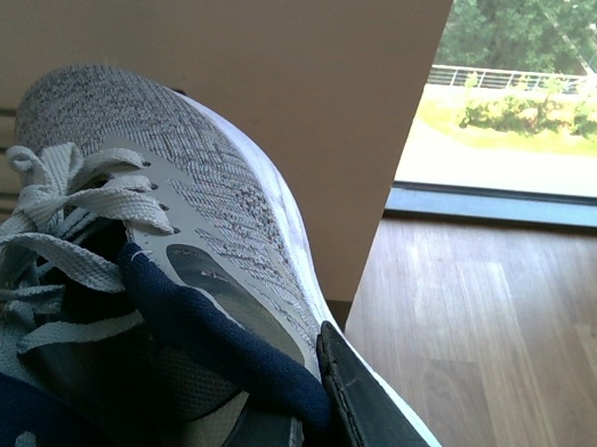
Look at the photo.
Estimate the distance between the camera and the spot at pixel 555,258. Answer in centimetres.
108.8 centimeters
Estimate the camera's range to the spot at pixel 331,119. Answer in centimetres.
46.4 centimeters
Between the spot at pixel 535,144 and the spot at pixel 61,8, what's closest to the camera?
The spot at pixel 61,8
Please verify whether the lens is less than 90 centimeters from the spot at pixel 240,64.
Yes
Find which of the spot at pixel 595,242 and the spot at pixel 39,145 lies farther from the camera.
The spot at pixel 595,242
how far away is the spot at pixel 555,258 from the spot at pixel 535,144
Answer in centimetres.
27.5 centimeters
